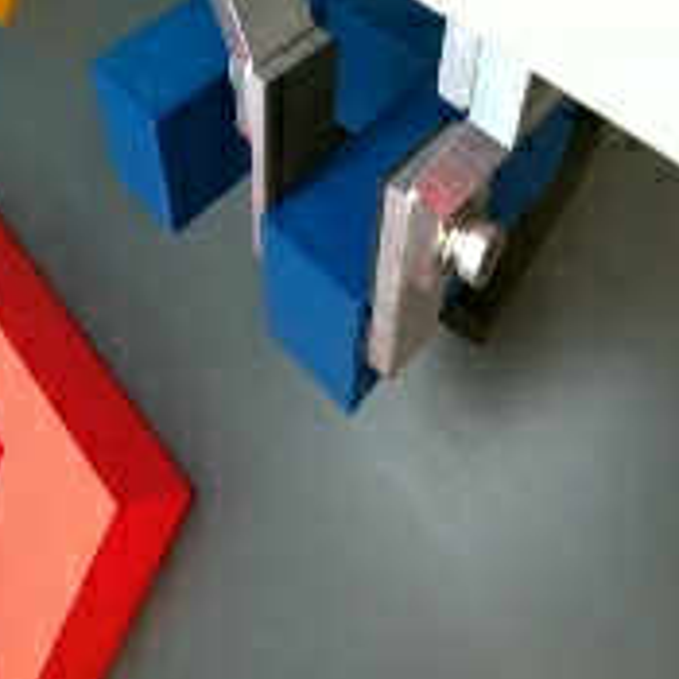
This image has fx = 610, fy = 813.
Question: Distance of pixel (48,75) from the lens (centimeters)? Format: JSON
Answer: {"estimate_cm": 33.9}

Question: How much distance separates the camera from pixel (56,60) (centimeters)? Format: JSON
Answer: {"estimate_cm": 33.7}

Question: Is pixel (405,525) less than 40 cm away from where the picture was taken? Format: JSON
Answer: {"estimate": true}

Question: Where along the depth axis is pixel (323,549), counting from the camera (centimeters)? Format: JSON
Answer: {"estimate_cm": 25.2}

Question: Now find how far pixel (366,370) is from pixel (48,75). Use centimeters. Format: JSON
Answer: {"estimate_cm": 27.6}

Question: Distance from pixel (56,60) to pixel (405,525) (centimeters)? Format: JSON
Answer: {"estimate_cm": 27.0}

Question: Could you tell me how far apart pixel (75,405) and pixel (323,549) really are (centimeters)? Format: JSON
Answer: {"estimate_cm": 11.9}

